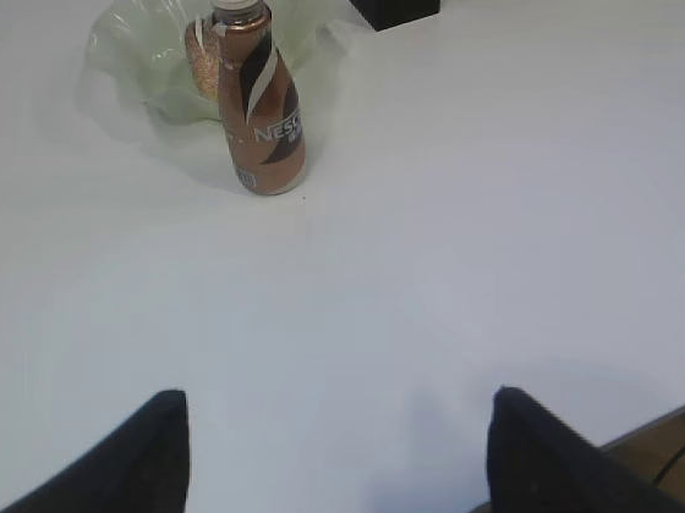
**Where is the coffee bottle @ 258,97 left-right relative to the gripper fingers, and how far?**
5.0 centimetres left.

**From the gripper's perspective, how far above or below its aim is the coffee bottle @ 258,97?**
3.9 centimetres up.

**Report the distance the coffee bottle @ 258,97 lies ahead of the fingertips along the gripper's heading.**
Around 31.6 centimetres.

